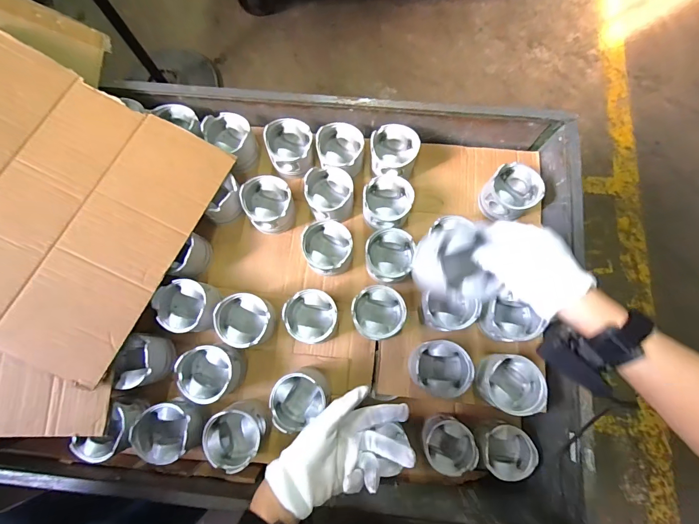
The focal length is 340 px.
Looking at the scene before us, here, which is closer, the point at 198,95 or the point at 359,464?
the point at 359,464

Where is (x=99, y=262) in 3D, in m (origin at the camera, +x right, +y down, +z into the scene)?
(-0.424, 0.001, 0.583)

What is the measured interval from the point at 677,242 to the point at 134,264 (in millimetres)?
1799

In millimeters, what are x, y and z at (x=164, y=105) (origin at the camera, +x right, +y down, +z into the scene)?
(-368, -311, 685)

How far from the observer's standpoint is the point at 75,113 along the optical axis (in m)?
0.61

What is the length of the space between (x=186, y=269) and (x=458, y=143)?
1.979ft

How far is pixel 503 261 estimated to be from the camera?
0.41 m

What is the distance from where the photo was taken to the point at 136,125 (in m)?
0.63

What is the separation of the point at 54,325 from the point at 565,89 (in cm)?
175.0

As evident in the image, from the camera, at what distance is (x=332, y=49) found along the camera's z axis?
1443 millimetres

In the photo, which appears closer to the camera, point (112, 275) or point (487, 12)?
point (112, 275)

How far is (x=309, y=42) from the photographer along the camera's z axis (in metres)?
1.45

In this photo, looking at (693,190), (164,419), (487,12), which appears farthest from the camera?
(487,12)

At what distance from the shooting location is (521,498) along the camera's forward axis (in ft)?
2.01

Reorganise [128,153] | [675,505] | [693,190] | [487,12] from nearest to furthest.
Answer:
[128,153] < [675,505] < [693,190] < [487,12]

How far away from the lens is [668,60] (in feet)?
4.49

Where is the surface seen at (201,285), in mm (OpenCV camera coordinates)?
(-262, 42, 608)

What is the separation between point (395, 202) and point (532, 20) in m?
1.29

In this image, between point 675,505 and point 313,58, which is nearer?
point 675,505

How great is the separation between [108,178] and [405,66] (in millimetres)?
1239

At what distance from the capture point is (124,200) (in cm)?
60.4

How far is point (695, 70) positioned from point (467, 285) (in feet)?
5.51

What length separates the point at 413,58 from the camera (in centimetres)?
142.5
